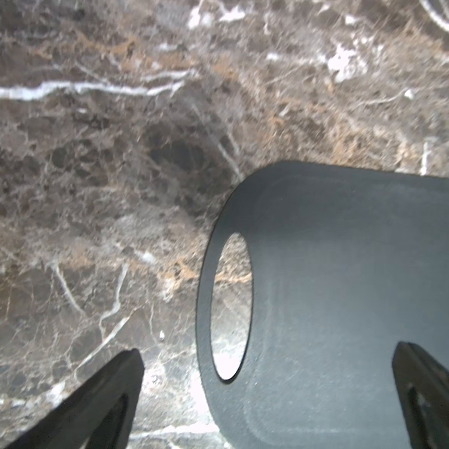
Measured against the claw, the matte cutting board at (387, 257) lies right.
The gripper's remaining advance to be level with the matte cutting board is 0.108 metres.
